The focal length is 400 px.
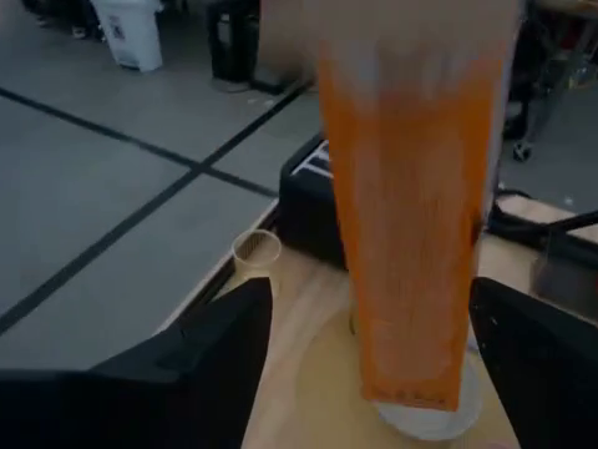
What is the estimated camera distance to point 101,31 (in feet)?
11.06

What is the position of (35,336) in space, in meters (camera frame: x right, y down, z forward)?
(-0.945, 0.403, 1.548)

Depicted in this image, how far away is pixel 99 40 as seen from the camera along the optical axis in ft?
11.32

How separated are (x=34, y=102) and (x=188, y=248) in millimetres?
1693

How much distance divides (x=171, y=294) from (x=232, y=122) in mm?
1379

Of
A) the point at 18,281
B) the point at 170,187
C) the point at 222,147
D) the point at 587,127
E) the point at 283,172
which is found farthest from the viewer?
the point at 587,127

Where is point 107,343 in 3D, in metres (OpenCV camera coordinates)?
(-0.687, 0.431, 1.528)

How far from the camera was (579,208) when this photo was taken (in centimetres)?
224.1

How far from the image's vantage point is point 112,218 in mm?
1999

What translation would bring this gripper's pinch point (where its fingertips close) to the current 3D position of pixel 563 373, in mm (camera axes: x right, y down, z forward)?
(24, 6, -42)

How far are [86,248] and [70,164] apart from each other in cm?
67.8

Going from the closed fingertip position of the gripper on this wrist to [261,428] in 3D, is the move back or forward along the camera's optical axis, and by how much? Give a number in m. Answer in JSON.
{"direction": "forward", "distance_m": 0.446}

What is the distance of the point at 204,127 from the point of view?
2628 millimetres

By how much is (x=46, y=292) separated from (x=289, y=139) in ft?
5.03

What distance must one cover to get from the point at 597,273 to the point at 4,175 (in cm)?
256.7

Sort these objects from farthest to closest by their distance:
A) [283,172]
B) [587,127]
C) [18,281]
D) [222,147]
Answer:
[587,127] > [222,147] > [18,281] > [283,172]

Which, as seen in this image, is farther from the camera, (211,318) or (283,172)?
(283,172)

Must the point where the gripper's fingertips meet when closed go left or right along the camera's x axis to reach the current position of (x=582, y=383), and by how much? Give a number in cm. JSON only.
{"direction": "right", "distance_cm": 2.4}

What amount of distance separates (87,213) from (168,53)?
1899 millimetres

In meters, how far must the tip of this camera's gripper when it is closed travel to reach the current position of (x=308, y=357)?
0.56

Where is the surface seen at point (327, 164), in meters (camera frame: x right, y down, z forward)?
(0.055, -0.115, 0.767)

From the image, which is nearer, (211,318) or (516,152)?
(211,318)

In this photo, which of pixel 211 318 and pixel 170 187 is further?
pixel 170 187

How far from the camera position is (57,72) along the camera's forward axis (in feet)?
9.92

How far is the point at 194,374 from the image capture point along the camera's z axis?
0.06 m

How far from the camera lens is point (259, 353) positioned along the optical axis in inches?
3.76

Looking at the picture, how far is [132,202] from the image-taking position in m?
2.09
